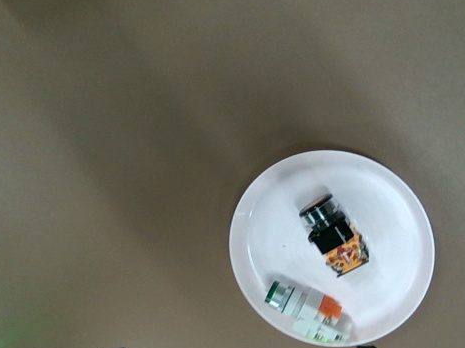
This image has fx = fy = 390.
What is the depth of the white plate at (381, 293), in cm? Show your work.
True size ~ 18.5 cm
Opposite edges: (230, 248), (434, 248)
Size in the image = 434 - 230 = 204 px
Depth = focal length * true size / size in the image = 390 * 18.5 / 204 = 35.4 cm
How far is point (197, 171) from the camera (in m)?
0.387
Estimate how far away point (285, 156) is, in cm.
35.9
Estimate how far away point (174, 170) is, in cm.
39.4
